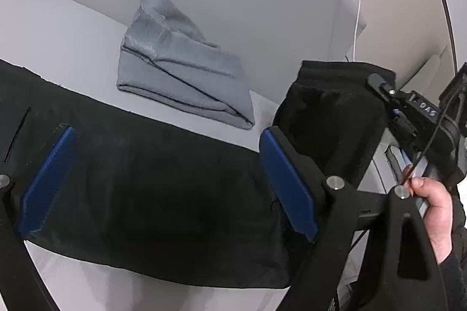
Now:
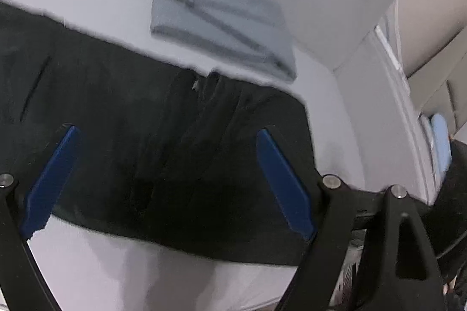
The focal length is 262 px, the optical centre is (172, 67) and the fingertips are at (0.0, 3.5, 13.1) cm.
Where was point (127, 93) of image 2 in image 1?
[96, 139]
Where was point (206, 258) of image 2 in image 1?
[180, 284]
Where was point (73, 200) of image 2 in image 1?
[54, 231]
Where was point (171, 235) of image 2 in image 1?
[149, 262]
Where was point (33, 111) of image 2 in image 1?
[16, 154]
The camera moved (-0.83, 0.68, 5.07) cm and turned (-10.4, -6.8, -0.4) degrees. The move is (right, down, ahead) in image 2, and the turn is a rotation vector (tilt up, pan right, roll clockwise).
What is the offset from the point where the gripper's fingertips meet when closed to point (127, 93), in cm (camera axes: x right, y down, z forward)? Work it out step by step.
Match in image 1: (96, 139)
Lens distortion: small
Without the rotation = (96, 139) rotated by (10.4, 6.8, 0.4) degrees = (130, 88)
Disparity in y = 88 - 93 = -5 px, too small to triangulate
Estimated depth ≈ 33.8 cm
Right of the camera = (x - centre x) · depth / focal length = (127 - 172) · 33.8 / 262 = -5.8 cm
Down from the camera = (y - centre y) · depth / focal length = (93 - 67) · 33.8 / 262 = 3.4 cm
From the fingertips = (right, down, depth) - fingertips = (-5.8, 3.4, 33.8) - (0.0, 3.5, 13.1) = (-5.8, -0.1, 20.7) cm
Would closing now pinch that exact spot? no
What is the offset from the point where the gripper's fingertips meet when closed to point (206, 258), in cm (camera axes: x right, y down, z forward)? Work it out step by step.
Match in image 1: (180, 284)
Lens distortion: too large to triangulate
Estimated depth ≈ 25.4 cm
Right of the camera ≈ 4.1 cm
Down from the camera ≈ 23.2 cm
From the fingertips = (right, down, depth) - fingertips = (4.1, 23.2, 25.4) - (0.0, 3.5, 13.1) = (4.1, 19.7, 12.3) cm
Would closing now pinch that exact spot? no
